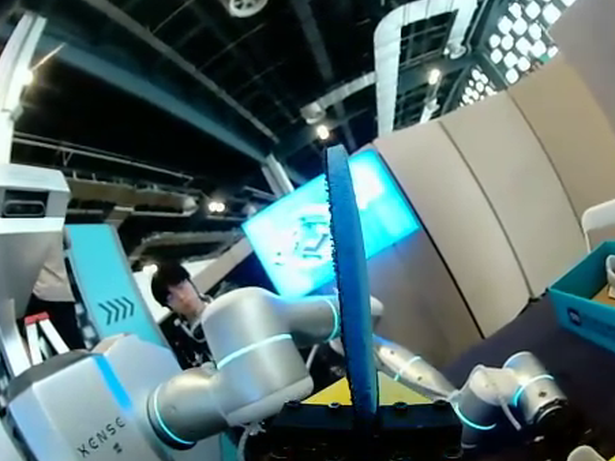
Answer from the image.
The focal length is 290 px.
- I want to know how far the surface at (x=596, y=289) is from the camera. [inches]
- It's about 21.0 inches away.
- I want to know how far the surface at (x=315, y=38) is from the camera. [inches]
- It's about 152.0 inches away.
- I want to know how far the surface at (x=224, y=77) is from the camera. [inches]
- It's about 157.7 inches away.
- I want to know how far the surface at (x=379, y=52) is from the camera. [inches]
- It's about 160.1 inches away.
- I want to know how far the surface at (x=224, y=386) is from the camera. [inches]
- It's about 13.7 inches away.
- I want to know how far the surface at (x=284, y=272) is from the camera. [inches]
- It's about 75.9 inches away.
